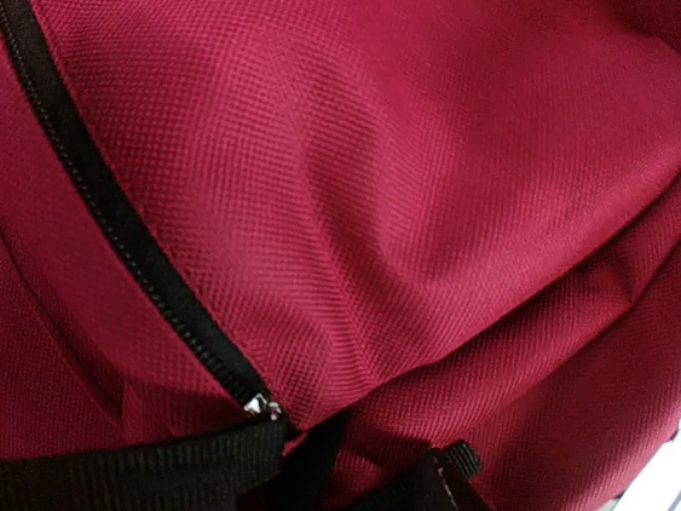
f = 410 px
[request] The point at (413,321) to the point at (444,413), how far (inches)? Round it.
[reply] about 1 in
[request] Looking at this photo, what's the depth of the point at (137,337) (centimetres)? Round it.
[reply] about 6 cm
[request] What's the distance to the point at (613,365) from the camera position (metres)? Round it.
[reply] about 0.09 m
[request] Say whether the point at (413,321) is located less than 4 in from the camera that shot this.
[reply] yes
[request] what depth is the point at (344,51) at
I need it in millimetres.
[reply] about 66 mm
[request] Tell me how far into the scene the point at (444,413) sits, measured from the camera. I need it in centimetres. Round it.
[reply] about 9 cm
